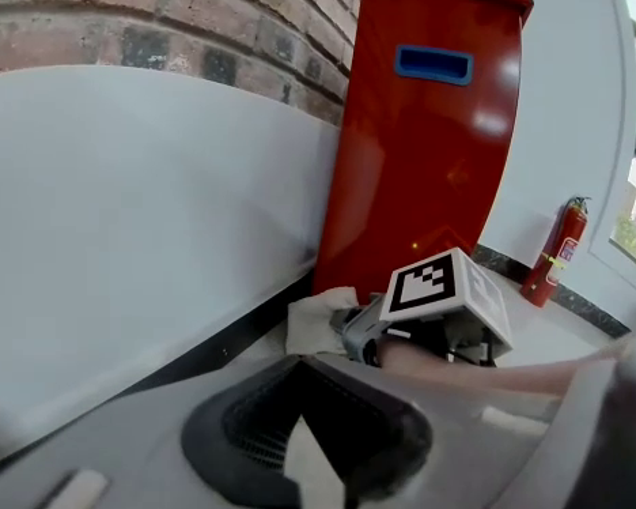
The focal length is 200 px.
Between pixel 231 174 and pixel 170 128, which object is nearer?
pixel 170 128

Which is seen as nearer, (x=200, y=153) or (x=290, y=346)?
(x=200, y=153)

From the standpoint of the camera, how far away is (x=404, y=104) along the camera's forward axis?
185 millimetres

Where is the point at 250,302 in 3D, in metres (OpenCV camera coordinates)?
(-0.091, 0.066, 0.266)

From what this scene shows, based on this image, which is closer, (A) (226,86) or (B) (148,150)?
(B) (148,150)

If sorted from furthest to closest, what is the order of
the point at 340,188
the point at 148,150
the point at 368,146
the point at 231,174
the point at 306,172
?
1. the point at 306,172
2. the point at 340,188
3. the point at 368,146
4. the point at 231,174
5. the point at 148,150

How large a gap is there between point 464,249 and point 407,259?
0.216 feet

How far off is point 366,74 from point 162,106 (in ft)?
0.70

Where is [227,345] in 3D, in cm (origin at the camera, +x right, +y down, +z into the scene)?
(-12.1, 12.4, 24.8)

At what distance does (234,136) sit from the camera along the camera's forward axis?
0.607 feet

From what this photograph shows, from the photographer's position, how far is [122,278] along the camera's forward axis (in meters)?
0.12

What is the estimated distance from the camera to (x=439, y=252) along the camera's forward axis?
21.9 cm

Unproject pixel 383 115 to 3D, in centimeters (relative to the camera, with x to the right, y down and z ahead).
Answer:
(7.6, -15.4, 20.0)

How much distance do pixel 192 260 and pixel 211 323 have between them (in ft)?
0.27

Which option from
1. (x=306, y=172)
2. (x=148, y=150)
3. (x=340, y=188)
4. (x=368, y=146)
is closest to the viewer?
(x=148, y=150)

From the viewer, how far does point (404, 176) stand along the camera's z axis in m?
0.21

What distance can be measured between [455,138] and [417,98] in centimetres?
5.7

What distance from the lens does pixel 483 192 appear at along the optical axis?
0.18 metres

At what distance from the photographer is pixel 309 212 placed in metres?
0.33

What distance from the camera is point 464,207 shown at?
19.2cm

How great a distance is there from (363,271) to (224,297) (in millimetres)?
181

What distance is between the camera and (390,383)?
7.4 centimetres

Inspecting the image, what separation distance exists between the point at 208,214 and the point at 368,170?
0.603ft
